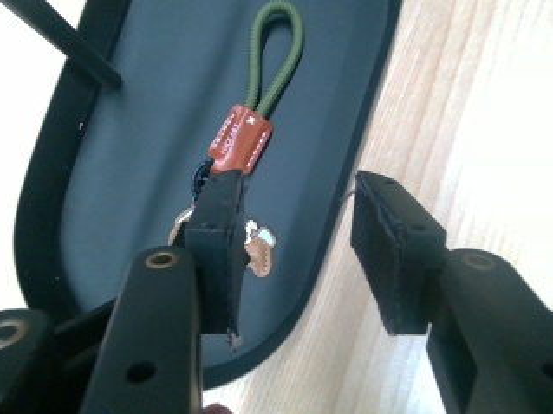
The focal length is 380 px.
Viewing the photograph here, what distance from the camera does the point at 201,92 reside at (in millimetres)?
218

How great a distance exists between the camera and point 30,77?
0.221m

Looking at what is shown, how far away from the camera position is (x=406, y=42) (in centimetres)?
21.9

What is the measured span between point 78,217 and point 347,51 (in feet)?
0.599

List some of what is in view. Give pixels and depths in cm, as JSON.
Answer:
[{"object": "keychain", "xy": [241, 144], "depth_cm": 20.6}, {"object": "dark tray", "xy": [45, 200], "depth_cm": 20.1}]

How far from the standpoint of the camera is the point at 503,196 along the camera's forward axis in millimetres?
213

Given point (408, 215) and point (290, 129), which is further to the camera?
point (290, 129)

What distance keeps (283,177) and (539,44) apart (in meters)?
0.169

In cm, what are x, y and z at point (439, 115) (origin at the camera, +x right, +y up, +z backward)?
(9.4, 5.3, -21.6)

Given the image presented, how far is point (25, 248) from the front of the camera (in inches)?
7.51

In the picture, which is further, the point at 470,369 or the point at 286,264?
the point at 286,264

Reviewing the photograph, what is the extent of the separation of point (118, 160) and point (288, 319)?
0.133m

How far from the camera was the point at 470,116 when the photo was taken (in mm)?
216

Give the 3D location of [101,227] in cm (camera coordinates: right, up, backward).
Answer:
(-10.0, -1.2, -21.4)

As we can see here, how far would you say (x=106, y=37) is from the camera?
8.48 inches

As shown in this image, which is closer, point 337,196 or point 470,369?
point 470,369

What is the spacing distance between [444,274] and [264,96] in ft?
0.547

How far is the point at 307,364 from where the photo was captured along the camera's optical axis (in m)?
0.209
